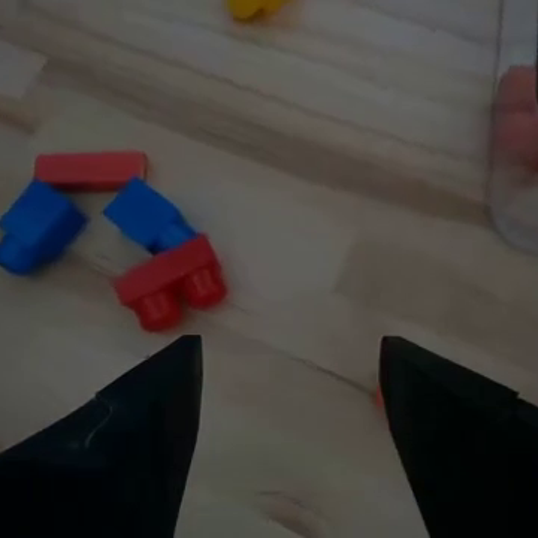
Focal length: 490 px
Break down the path from the hand to the red bar into its three gripper-frame parts. Report lengths in cm. Number only. Use signs: + is right and up and forward.
=> -11.9, 0.4, 23.7
tcp to the red two-stud brick along the approach axis, how far
Report lengths in cm. Number only.
=> 17.2
Is the red two-stud brick right of the gripper or left of it?
=> left
